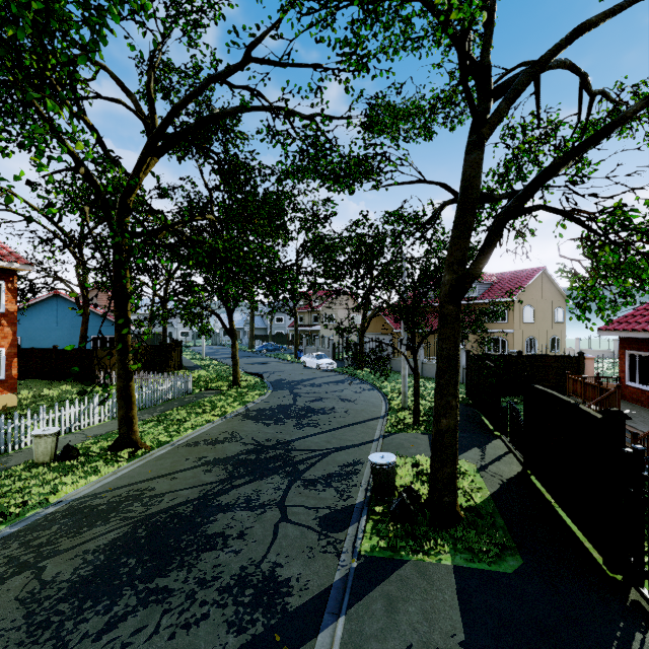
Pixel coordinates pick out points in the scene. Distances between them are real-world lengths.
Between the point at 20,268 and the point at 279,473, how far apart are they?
1530 centimetres

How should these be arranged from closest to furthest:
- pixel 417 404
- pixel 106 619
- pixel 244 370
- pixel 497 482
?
pixel 106 619 → pixel 497 482 → pixel 417 404 → pixel 244 370

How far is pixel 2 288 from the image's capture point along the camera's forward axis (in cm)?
1459

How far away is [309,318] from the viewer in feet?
168

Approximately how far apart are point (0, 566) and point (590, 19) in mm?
15041

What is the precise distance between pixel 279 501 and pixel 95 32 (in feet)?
28.5

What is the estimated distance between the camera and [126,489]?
8227 millimetres

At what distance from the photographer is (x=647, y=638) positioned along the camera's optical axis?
13.7ft

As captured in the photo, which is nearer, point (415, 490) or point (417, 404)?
point (415, 490)

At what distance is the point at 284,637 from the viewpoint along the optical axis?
4344mm

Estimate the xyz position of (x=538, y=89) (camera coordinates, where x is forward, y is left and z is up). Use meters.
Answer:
(7.64, -5.05, 5.53)

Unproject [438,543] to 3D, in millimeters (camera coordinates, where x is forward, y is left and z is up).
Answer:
(6031, -2120, -4062)

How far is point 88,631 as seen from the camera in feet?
14.5

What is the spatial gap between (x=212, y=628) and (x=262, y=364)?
29.7 metres

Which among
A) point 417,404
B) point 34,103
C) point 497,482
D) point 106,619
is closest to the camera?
point 106,619

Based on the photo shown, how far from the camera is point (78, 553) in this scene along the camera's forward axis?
19.4 ft

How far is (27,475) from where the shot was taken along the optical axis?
8703 mm

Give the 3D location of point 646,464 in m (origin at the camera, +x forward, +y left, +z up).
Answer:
(8.33, -8.26, -3.60)

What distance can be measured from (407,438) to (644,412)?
861cm

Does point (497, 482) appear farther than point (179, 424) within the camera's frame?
No

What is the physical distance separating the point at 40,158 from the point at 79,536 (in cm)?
679

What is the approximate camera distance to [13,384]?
15.0 m

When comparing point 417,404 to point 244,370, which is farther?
point 244,370
